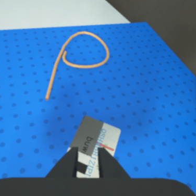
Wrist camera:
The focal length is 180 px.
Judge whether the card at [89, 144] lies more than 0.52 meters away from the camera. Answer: Nope.
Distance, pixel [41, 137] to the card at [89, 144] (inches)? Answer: 2.3 inches.
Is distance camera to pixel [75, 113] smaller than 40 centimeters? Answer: Yep.
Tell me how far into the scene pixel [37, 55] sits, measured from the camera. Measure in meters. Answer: 0.305 meters.
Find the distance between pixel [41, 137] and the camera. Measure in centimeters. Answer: 21.9 centimeters.
